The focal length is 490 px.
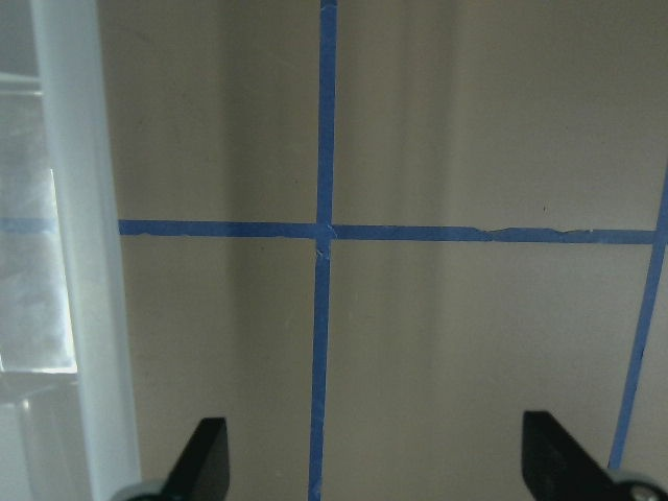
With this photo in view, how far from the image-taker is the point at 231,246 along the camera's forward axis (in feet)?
1.044

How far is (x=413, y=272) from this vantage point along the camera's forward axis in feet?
1.087

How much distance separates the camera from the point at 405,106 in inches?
11.94

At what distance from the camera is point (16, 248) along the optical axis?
1.013 feet

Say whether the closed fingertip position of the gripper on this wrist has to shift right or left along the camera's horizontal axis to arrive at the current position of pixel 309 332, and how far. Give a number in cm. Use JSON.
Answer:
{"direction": "left", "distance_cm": 3.0}

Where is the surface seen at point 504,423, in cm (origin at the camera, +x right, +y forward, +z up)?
(12.7, 36.6, -13.0)

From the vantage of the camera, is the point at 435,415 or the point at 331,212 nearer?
the point at 331,212

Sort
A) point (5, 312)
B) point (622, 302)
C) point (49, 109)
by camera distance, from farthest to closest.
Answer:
point (622, 302) → point (5, 312) → point (49, 109)

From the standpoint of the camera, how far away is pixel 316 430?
1.171 ft

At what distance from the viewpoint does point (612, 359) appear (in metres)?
0.358

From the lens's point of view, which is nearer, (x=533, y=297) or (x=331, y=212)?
(x=331, y=212)

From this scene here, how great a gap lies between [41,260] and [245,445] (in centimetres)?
18.9

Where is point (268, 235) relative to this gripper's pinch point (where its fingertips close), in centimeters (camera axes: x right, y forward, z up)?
(-5.6, 15.8, 6.8)

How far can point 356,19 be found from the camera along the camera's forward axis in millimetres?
289

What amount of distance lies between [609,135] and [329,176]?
0.607 ft

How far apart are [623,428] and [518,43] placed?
29.7 centimetres

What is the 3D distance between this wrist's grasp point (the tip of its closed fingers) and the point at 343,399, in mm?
198

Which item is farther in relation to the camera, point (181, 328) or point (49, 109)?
point (181, 328)

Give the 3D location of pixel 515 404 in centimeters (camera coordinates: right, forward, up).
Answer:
(13.4, 36.2, -11.5)

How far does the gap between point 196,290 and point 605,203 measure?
282 mm

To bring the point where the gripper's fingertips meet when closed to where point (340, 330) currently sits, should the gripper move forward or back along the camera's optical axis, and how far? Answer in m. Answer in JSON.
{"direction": "forward", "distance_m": 0.178}

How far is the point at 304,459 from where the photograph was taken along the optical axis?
1.190 feet

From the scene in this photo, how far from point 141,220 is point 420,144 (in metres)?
0.184

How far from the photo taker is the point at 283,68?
0.961ft

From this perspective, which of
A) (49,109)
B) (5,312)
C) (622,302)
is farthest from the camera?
(622,302)

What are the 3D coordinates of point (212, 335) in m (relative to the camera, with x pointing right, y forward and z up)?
(-0.085, 0.333, -0.058)

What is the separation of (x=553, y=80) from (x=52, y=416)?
406 millimetres
